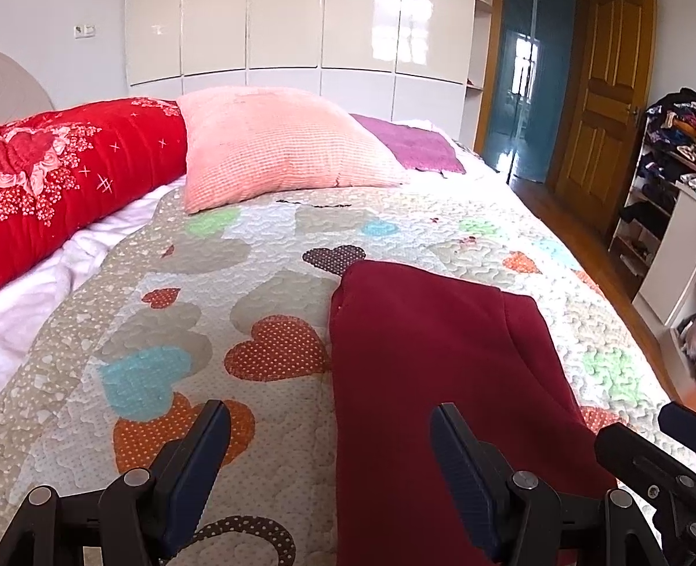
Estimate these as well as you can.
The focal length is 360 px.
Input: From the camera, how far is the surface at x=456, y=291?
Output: Approximately 12.4 inches.
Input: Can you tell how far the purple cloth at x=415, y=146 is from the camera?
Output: About 33.6 inches from the camera.
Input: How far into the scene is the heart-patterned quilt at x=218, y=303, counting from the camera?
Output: 14.1 inches, roughly.
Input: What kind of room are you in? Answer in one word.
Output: Bedroom
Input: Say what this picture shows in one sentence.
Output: Black gripper fingers reach over a folded maroon cloth item on a bed with a patterned quilt and a pink pillow.
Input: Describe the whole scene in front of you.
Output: A folded dark red garment or cloth lies on a bed covered with a quilt patterned with colorful hearts. Farther back on the bed are a pink pillow, a purple cloth and a bright red bundle of bedding with a floral pattern. Behind the bed are glossy pale cabinets, with a wooden door and shelves of clothes to the right.
